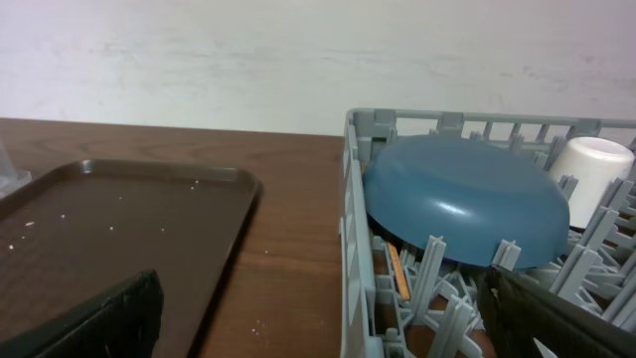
### Would the gripper still be short of the light blue bowl located at (451, 188) after advancing 0.3 metres in the direction it points?
No

### How far forward of the tool tip is the white cup located at (594, 159), along the tool axis? Reply in plain English.
I'd say 0.235 metres.

### What's the remaining forward stroke to the brown tray located at (113, 218)? Reply in plain English.
Roughly 0.254 metres.

### What direction, left or right, puts the gripper in line with the light blue bowl located at (451, 188)? Reply in plain English.
The light blue bowl located at (451, 188)? right.

### Is the gripper to the left of the white cup located at (594, 159) in the image?
Yes

